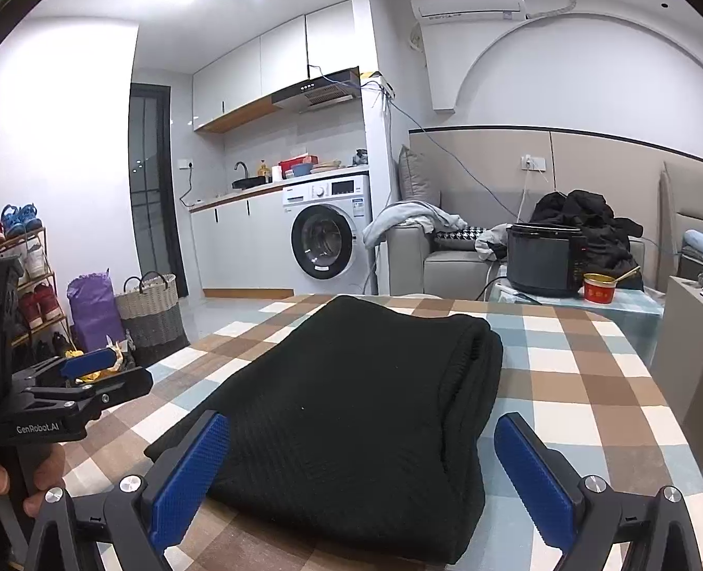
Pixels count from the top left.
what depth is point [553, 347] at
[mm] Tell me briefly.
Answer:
The range from the camera to point [553, 347] is 407 millimeters.
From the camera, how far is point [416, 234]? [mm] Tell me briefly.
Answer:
The depth of point [416, 234] is 1929 millimeters.
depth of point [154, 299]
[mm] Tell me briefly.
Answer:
The z-distance from the camera to point [154, 299] is 1527 millimeters.
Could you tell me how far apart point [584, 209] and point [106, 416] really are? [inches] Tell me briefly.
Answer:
The Euclidean distance from point [584, 209] to point [106, 416] measures 105.4 inches.
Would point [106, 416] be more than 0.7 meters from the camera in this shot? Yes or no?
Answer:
No
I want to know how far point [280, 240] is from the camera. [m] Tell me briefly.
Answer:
The distance from the camera to point [280, 240] is 2.743 meters.
